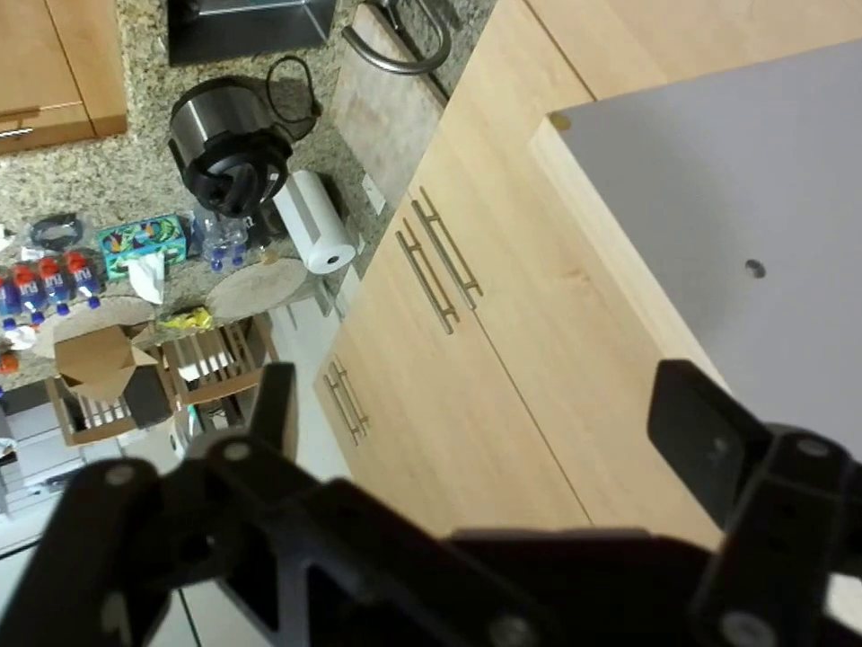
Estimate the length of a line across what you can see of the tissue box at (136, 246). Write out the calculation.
Physical size: about 22.4 cm
Edges: (103, 256), (184, 233)
Size in the image = sqrt((184 - 103)^2 + (256 - 233)^2) = 84 px
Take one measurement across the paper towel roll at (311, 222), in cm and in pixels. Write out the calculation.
Physical size: about 14.4 cm
Edges: (290, 234), (335, 210)
Size in the image = sqrt((335 - 290)^2 + (234 - 210)^2) = 51 px
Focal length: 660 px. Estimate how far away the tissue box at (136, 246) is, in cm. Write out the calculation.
Distance from the camera = focal length * physical size / size in the image = 660 * 22.4 / 84 = 176.0 cm
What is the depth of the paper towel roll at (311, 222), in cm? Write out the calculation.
Distance from the camera = focal length * physical size / size in the image = 660 * 14.4 / 51 = 186.4 cm
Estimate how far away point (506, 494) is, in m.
1.058
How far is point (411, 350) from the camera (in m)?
1.202
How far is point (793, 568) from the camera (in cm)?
8.1
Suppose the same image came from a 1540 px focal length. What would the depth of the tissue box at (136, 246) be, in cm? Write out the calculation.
Distance from the camera = focal length * physical size / size in the image = 1540 * 22.4 / 84 = 410.7 cm
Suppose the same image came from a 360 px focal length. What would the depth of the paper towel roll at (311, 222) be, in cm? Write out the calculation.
Distance from the camera = focal length * physical size / size in the image = 360 * 14.4 / 51 = 101.6 cm
